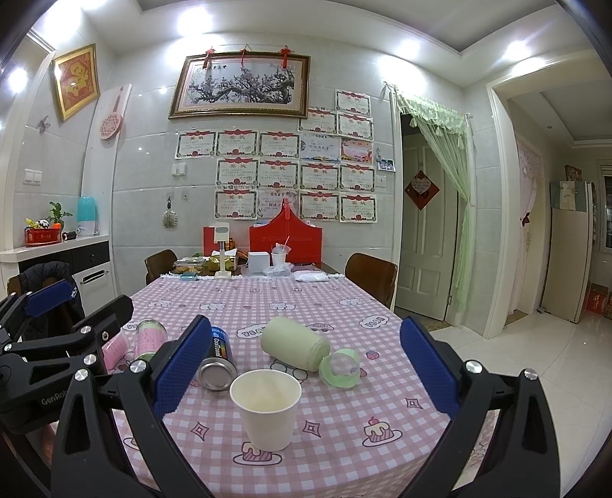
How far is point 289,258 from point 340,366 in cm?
99.2

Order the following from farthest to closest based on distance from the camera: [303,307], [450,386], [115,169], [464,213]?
[464,213], [115,169], [303,307], [450,386]

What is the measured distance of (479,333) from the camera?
1.706m

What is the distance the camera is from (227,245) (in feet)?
4.407

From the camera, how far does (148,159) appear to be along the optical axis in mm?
1280

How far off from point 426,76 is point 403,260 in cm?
198.8

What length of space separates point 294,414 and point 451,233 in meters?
2.332

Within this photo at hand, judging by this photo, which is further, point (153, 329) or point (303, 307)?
point (303, 307)

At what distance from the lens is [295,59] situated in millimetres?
1339

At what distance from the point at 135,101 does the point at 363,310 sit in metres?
2.021

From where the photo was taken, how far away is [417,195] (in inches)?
90.04

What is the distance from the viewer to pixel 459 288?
1.908 m

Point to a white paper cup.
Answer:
[267,408]

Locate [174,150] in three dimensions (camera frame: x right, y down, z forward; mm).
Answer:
(-874, -673, 1312)

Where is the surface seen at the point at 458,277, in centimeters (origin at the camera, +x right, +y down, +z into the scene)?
(146.2, 25.9, 191.4)

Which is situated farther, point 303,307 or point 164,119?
point 164,119

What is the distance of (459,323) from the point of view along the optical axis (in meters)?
1.943

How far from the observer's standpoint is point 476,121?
5.222ft

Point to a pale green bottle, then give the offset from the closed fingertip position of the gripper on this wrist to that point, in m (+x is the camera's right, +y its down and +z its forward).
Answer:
[295,343], offset (-0.018, 0.115, 0.238)
